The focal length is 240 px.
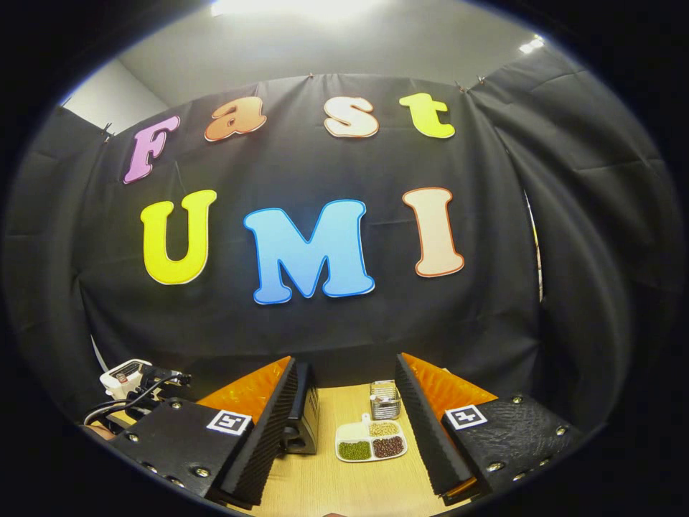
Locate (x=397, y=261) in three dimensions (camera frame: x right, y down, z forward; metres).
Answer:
(0.150, 0.010, 0.631)

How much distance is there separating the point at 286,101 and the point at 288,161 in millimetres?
330

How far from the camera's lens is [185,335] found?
562mm

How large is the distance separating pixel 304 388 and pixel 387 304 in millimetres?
344

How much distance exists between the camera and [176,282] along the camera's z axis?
55.9 centimetres

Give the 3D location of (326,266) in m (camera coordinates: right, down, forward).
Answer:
(-0.047, 0.025, 0.616)

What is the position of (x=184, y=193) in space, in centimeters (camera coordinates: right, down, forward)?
(-51.0, -24.0, 57.4)

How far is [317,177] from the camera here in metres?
0.621

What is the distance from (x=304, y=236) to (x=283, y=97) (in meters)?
0.635

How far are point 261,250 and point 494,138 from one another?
0.986 meters

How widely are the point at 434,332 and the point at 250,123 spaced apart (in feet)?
3.240

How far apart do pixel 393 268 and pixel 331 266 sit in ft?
0.571

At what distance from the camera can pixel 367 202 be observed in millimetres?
630

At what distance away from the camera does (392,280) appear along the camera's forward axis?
62.9 cm

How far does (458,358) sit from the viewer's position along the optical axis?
2.093ft

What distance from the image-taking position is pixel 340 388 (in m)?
0.622

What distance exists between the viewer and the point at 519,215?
2.118ft

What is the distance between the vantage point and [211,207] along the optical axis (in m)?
0.587
